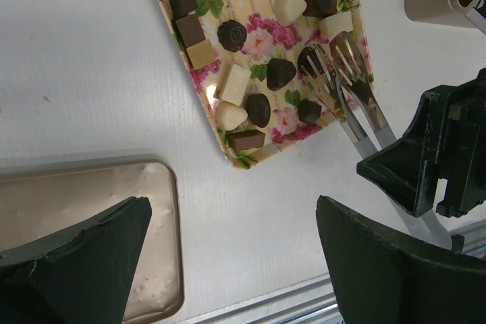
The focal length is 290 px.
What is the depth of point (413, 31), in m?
0.386
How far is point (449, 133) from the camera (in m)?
0.196
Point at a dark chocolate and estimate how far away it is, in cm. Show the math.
Pixel: (258, 107)
Endpoints: (258, 94), (258, 126)
Size in pixels = 126 − 94 = 32 px
True size ≈ 3.3 cm
Depth = focal length × true size / size in pixels = 290 × 3.3 / 32 = 29.9 cm
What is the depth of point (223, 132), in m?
0.309
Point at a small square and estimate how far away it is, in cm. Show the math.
Pixel: (188, 25)
Endpoints: (180, 34), (201, 26)
Size in pixels = √((201 − 180)² + (34 − 26)²) = 22 px
True size ≈ 2.1 cm
Depth = focal length × true size / size in pixels = 290 × 2.1 / 22 = 27.7 cm
